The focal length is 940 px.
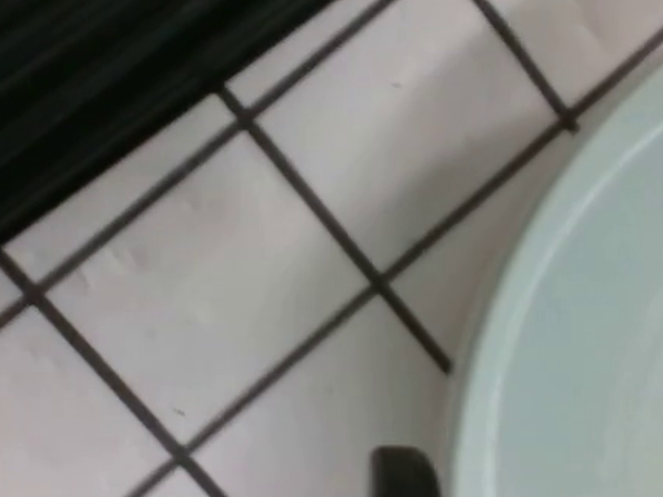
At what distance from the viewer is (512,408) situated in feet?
0.623

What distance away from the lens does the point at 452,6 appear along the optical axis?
0.191 meters

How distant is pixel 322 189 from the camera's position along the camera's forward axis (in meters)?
0.182

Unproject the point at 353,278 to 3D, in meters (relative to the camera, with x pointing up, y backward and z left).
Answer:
(-0.006, -0.183, -0.004)

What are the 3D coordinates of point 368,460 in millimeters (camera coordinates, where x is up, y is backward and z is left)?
(-42, -183, -7)

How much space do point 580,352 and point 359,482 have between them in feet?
0.173

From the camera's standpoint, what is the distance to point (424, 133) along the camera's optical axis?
18.8 centimetres

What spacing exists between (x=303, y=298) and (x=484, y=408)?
0.041 meters

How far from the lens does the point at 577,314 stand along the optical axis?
7.64 inches

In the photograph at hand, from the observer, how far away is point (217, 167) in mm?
176

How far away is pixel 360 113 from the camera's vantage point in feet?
0.604

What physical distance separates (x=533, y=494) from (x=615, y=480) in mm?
19

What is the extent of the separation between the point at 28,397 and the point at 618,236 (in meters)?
0.120

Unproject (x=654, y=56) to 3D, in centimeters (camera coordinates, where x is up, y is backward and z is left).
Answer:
(4.0, -20.4, -6.7)

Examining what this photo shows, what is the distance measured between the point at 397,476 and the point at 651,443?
0.376 feet

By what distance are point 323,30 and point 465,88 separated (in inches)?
1.22

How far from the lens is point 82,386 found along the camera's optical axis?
0.167 m

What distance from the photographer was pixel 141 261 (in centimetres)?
17.1
